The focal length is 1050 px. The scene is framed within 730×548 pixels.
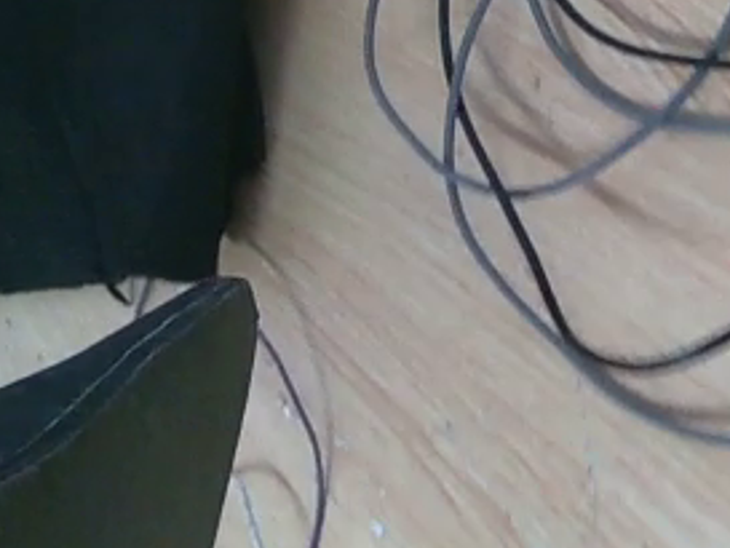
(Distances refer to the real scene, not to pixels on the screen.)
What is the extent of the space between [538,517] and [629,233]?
7.3cm

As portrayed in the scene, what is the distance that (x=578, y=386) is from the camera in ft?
0.819

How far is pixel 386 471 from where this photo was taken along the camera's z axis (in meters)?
0.300

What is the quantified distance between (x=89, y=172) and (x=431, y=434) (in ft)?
0.556

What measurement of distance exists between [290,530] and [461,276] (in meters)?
0.102

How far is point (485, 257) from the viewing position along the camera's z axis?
0.897 ft

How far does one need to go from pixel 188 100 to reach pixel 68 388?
9.24 inches

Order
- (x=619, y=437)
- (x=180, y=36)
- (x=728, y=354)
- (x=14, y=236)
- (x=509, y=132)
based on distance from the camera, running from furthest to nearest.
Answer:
(x=14, y=236), (x=180, y=36), (x=509, y=132), (x=619, y=437), (x=728, y=354)

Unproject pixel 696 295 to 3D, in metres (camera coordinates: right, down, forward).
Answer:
(0.073, 0.005, 0.225)

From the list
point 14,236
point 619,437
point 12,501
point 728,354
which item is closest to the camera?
point 12,501

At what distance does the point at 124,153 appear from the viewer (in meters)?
0.361

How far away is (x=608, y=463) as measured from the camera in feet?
0.796

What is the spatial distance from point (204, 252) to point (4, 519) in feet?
0.835

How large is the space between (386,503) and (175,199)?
0.376 ft

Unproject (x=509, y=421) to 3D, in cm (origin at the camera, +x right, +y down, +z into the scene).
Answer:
(3.7, 3.7, 26.6)

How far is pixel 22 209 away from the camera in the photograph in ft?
1.382

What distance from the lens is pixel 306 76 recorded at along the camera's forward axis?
33.8 centimetres

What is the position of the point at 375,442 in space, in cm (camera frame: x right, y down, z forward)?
(0.4, 4.7, 30.4)

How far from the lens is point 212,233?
1.107 feet

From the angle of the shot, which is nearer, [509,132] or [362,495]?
[509,132]

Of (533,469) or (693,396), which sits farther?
(533,469)

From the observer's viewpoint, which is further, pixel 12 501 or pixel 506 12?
pixel 506 12

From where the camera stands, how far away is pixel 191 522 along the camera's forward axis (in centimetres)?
13.1
